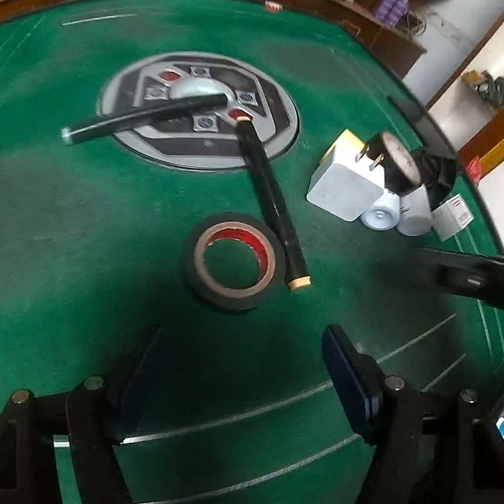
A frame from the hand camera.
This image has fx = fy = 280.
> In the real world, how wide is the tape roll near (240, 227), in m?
0.057 metres
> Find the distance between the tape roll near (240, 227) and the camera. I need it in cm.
16.7 centimetres
